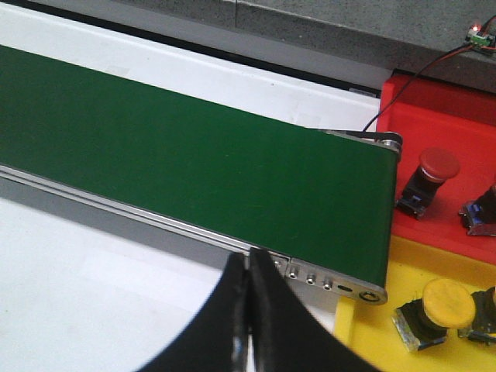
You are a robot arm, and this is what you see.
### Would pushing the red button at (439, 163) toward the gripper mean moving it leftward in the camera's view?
yes

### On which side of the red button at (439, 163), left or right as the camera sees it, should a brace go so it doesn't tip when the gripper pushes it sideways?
right

